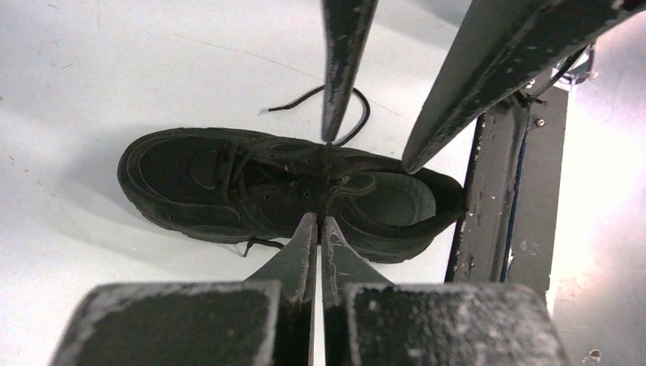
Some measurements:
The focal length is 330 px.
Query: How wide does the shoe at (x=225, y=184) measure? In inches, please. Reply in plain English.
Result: The physical width of the shoe at (x=225, y=184) comes out to 3.1 in.
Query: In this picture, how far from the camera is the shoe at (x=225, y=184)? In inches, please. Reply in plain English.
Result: Measured from the camera, the shoe at (x=225, y=184) is 9.4 in away.
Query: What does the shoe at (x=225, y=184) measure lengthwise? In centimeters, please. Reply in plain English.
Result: Taking its longest dimension, the shoe at (x=225, y=184) measures about 25.7 cm.
